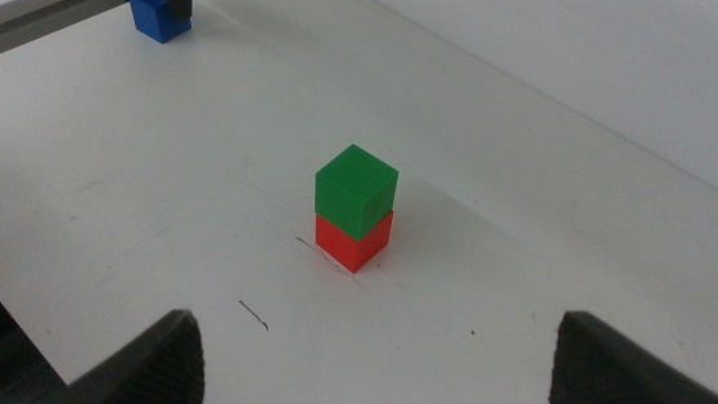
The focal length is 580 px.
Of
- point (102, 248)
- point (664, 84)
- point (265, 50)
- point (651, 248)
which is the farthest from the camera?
point (265, 50)

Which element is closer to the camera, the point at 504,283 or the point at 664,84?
the point at 504,283

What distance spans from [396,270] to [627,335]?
208mm

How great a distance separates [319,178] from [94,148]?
0.283 meters

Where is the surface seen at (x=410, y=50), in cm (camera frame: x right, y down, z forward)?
(6.9, -20.2, 77.7)

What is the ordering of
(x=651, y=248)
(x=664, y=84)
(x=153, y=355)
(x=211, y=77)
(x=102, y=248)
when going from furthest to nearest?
1. (x=211, y=77)
2. (x=664, y=84)
3. (x=651, y=248)
4. (x=102, y=248)
5. (x=153, y=355)

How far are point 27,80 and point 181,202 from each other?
275mm

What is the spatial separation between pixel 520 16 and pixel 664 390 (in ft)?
2.234

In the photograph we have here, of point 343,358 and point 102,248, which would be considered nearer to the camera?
point 343,358

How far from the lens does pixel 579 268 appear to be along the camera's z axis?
0.561 metres

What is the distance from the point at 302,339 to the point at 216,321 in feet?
0.245

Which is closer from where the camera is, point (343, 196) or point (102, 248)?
point (343, 196)

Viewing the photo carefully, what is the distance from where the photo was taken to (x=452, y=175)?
2.063 feet

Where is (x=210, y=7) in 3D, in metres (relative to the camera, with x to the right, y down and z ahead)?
(-0.209, -0.272, 0.807)

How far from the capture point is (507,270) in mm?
551

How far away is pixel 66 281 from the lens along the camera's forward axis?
50.1 cm

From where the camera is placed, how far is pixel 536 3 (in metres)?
0.682

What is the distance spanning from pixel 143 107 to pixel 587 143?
0.513 metres

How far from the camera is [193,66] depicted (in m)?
0.716

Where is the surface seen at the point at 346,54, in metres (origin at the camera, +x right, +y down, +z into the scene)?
(-0.017, -0.193, 0.760)

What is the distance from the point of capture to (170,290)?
1.654 ft

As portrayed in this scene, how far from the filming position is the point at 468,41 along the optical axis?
2.533ft

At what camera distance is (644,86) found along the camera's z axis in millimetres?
651
